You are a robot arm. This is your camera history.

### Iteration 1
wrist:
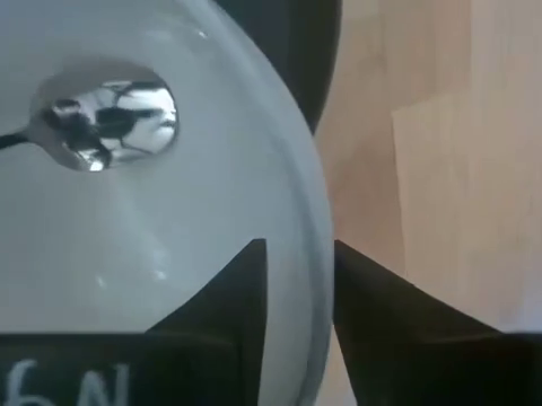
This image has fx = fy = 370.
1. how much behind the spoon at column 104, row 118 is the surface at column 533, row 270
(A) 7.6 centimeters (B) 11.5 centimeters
B

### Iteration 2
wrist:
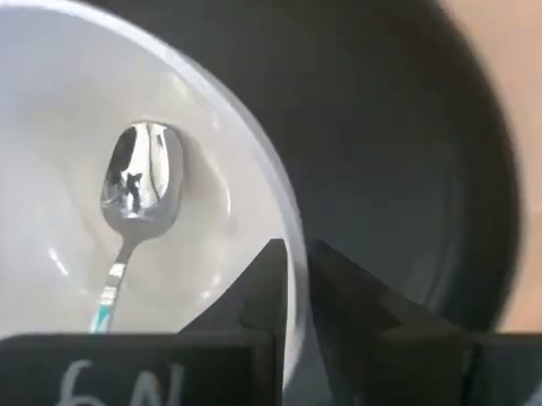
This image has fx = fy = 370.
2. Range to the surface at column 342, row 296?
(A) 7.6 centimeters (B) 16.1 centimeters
A
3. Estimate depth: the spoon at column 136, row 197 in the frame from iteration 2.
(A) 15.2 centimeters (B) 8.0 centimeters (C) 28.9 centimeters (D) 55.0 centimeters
A
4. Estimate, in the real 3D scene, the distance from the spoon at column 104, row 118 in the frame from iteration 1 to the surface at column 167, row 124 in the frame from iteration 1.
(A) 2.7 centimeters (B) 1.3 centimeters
A
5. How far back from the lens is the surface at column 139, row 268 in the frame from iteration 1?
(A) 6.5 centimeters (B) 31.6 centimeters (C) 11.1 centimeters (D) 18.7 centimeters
D
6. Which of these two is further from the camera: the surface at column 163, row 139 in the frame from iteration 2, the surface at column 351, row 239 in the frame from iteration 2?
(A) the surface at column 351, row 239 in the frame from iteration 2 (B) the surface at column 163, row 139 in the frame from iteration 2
A
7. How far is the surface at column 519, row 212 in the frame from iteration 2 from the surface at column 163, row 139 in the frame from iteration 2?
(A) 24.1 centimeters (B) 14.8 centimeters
B
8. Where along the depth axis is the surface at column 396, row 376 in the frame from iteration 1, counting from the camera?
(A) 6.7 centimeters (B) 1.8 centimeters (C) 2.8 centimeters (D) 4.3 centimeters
A
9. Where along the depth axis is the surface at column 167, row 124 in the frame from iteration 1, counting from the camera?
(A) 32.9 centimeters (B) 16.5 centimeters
B
